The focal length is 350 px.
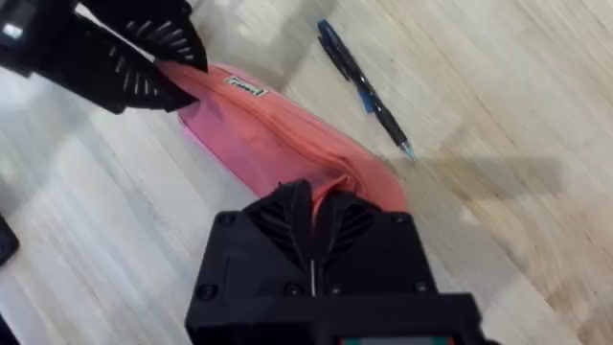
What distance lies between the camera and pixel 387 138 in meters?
0.305

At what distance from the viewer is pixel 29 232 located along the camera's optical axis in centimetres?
37.5

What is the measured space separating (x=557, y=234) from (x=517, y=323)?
80mm

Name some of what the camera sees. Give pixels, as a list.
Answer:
- bag [278, 144]

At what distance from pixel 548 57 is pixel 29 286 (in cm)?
54.7

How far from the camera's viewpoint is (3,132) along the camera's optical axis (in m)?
0.379

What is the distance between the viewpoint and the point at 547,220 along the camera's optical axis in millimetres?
282

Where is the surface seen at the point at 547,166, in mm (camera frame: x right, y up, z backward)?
(191, 1, -282)

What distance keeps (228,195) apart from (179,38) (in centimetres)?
14.9

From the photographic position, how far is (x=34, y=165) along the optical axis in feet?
1.223

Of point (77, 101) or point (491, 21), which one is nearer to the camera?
point (491, 21)

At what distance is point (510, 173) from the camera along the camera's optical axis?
0.942 ft

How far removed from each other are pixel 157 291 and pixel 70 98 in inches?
8.63

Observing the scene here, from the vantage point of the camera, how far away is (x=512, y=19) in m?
0.286

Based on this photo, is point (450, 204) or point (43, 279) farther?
point (43, 279)

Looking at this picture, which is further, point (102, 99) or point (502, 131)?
point (502, 131)

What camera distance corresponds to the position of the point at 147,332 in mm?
350

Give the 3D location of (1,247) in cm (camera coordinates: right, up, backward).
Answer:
(-32.7, -8.5, -37.0)
